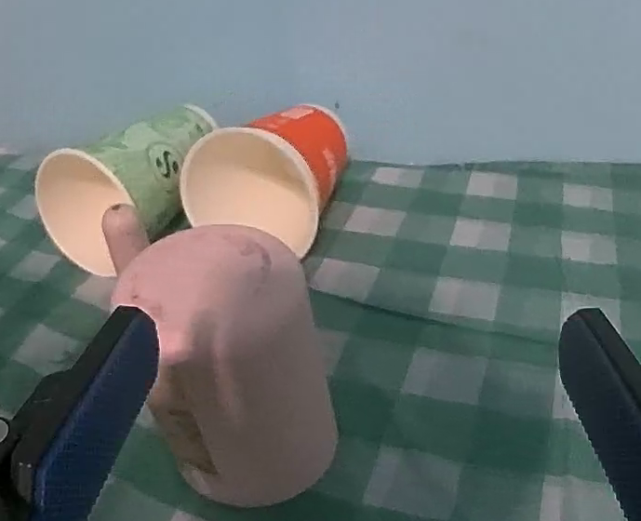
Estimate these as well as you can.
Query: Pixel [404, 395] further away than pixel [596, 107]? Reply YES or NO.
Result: NO.
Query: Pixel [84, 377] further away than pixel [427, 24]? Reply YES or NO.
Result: NO.
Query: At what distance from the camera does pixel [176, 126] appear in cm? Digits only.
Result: 37.6
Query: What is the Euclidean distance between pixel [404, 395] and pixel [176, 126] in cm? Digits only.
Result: 23.6
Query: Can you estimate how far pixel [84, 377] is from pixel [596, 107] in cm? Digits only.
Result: 37.4
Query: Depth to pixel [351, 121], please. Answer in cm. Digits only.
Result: 41.5
